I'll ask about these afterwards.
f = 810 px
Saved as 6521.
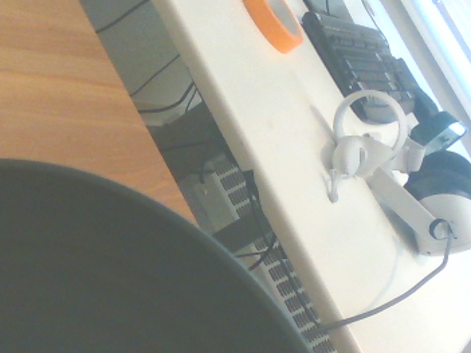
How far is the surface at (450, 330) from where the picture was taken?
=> 110.8 cm
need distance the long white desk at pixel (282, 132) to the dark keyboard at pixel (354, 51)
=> 51.4 cm
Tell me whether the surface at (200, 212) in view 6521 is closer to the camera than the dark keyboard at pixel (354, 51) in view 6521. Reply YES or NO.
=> NO
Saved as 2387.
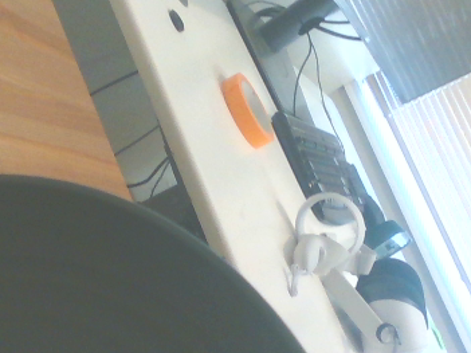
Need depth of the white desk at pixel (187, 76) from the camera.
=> 98.7 cm
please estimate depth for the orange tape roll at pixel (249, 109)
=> 110.3 cm
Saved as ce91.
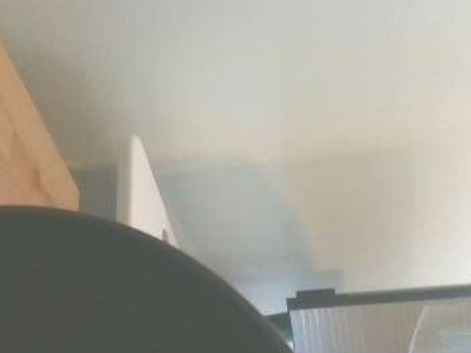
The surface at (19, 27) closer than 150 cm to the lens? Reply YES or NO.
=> YES
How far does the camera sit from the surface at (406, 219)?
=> 155.0 cm
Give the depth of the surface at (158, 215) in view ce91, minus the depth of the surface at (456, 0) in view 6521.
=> -126.5 cm
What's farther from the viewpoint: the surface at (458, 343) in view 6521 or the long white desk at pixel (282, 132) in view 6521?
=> the surface at (458, 343) in view 6521
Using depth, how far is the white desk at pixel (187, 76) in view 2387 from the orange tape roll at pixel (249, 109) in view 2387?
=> 14.3 cm
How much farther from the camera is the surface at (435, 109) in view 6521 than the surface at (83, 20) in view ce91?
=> 75.7 cm
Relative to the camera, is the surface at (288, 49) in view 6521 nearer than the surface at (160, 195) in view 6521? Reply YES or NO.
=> NO
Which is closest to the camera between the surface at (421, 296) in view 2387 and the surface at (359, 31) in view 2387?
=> the surface at (421, 296) in view 2387
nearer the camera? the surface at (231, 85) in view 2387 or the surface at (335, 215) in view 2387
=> the surface at (231, 85) in view 2387
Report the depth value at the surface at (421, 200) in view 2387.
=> 251.2 cm
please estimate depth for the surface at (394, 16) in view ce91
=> 108.6 cm
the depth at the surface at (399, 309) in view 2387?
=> 116.2 cm
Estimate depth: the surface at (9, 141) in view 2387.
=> 55.5 cm
